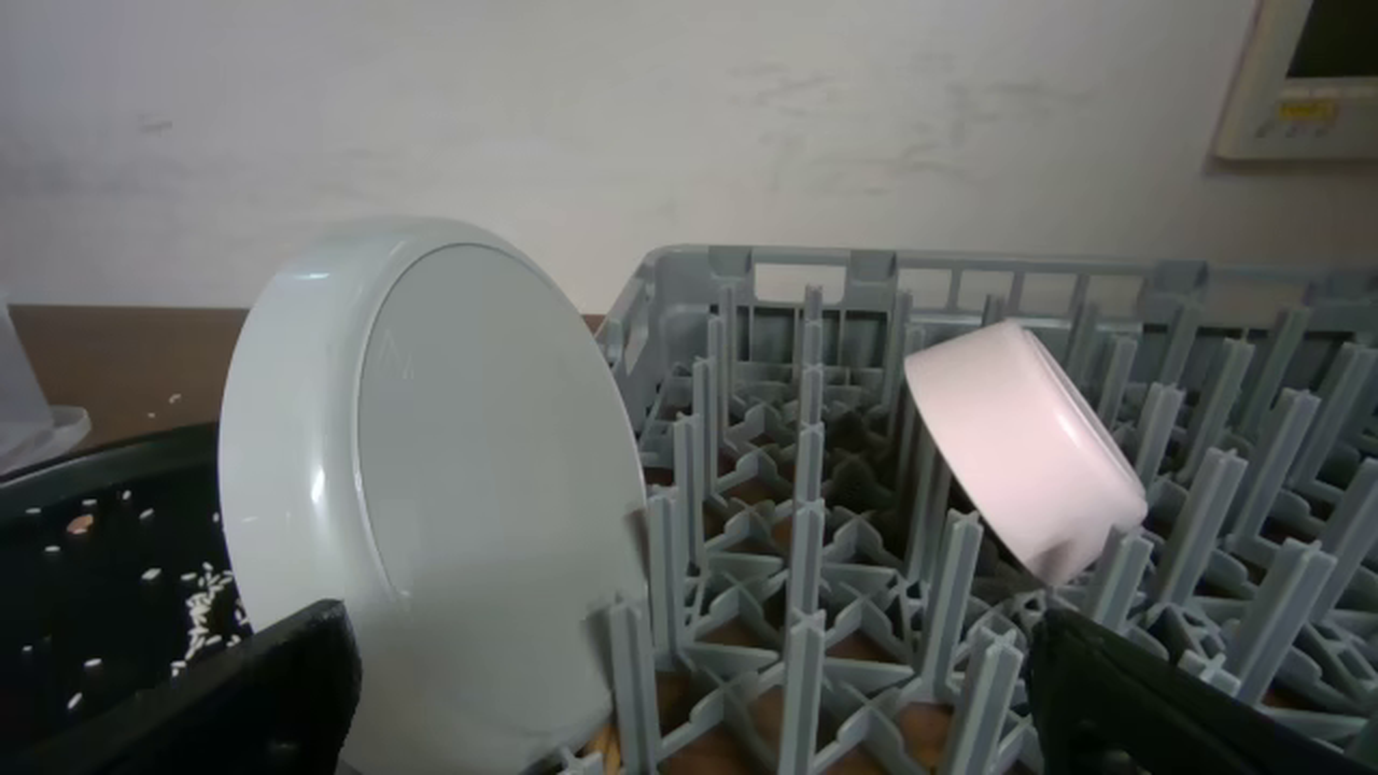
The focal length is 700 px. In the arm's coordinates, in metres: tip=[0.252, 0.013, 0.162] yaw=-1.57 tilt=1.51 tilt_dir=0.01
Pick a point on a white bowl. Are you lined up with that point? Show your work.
White bowl: pixel (1025, 444)
Where the gripper would land if lowered vertically: below the image
Gap right in the image ~ 0.130 m
Gap up in the image ~ 0.164 m
Image right, in the arm's axes = (cos(yaw), sin(yaw)) = (cos(-1.57), sin(-1.57)) = (0.001, -1.000)
Image up, in the arm's axes = (-sin(yaw), cos(yaw)) = (1.000, 0.001)
Move = gap right * image right + gap up * image up = 0.130 * (0.001, -1.000) + 0.164 * (1.000, 0.001) = (0.164, -0.130) m
New position = tip + move = (0.252, 0.013) + (0.164, -0.130) = (0.416, -0.117) m
Distance to move = sqrt(0.164**2 + (-0.130)**2) = 0.209 m
Lined up (within 0.02 m)? 0.209 >= 0.02, so no
